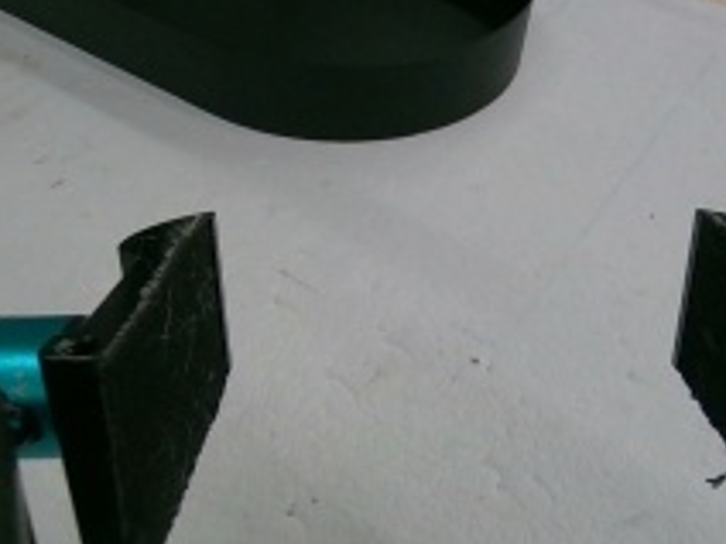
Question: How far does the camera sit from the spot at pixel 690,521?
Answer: It's 6.5 inches away.

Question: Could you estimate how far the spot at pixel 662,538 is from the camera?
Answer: 6.4 inches.

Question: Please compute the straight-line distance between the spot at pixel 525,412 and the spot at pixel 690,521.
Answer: 1.8 inches or so.

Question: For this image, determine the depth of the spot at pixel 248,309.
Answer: About 8.1 inches.

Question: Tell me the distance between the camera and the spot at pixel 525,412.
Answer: It's 7.3 inches away.

